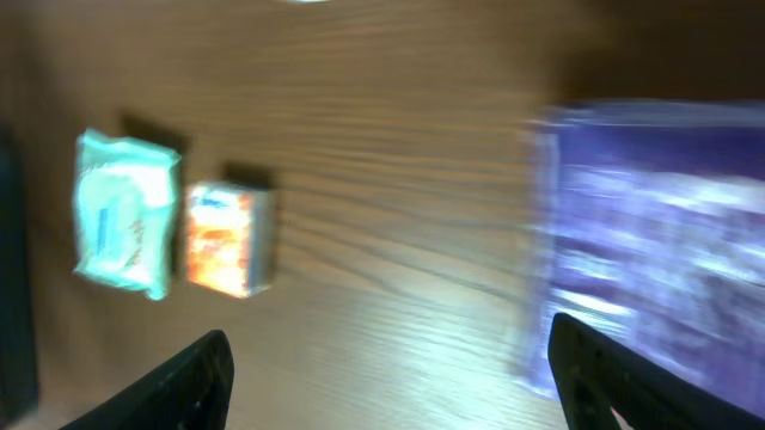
Would the camera flash's light be weaker by the time it reached the blue packet near (126, 192) than at the purple pack?
Options: yes | no
Answer: yes
If the two were slid sideways, each keeping its distance from the camera, until they overlapped in the picture, which of the purple pack or the blue packet near (126, 192) would be on top?
Options: the blue packet | the purple pack
Answer: the purple pack
If a scanner swept across the photo starting from its left edge, which would it reach first, the purple pack or the blue packet near (126, 192)?
Options: the purple pack | the blue packet
Answer: the blue packet
Gripper shoves the purple pack sideways, camera view: which way does it go, right or left?
Options: left | right
Answer: right
